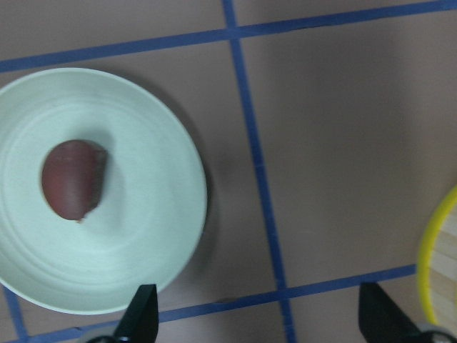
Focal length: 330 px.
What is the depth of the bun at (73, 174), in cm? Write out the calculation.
Physical size: about 6.2 cm
Edge pixels: (66, 218), (79, 140)
Size in pixels = sqrt((79 - 66)^2 + (218 - 140)^2) = 79 px
Depth = focal length * physical size / size in pixels = 330 * 6.2 / 79 = 25.9 cm
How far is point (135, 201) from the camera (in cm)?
28.1
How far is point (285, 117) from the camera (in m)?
0.286
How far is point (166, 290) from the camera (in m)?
0.294
